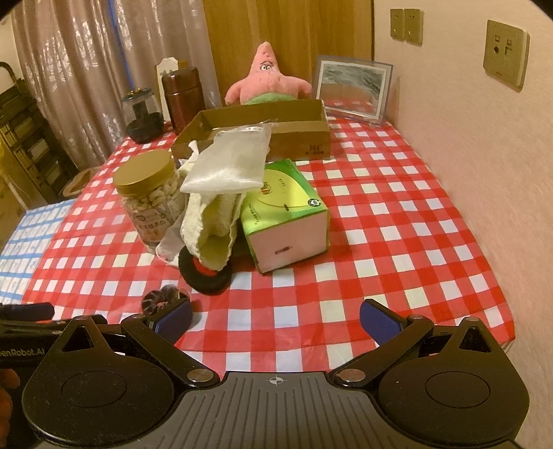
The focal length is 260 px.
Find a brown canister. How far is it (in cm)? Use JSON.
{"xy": [181, 85], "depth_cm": 57.5}
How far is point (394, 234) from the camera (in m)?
0.352
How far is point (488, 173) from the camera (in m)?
0.279
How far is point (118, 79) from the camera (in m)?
1.234
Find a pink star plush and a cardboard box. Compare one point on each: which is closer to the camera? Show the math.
Pink star plush: at (265, 83), depth ~ 58.4 cm
Cardboard box: at (285, 217), depth ~ 27.9 cm
Compare the depths: 27.9 < 58.4
Answer: cardboard box
